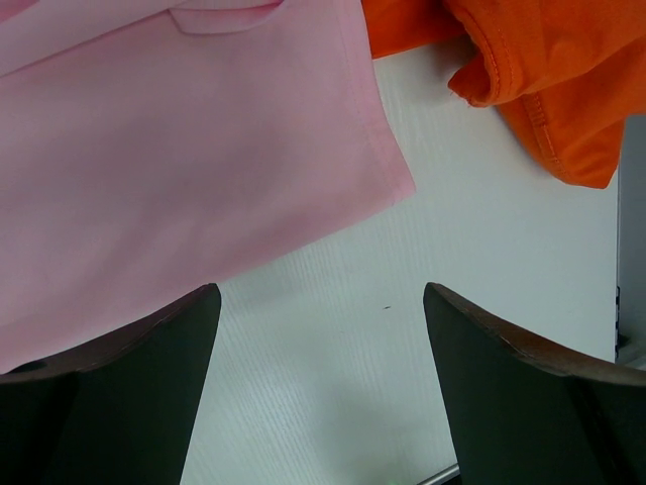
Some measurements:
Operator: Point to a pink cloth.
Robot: (x=151, y=152)
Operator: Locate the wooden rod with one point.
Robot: Wooden rod not found
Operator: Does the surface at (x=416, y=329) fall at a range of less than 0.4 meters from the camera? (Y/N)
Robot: Y
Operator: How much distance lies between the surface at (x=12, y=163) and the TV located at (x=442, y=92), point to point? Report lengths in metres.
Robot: Not in frame
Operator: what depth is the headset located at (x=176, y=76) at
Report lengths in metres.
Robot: No headset in this image
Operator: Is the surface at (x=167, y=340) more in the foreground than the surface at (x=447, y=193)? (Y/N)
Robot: Y
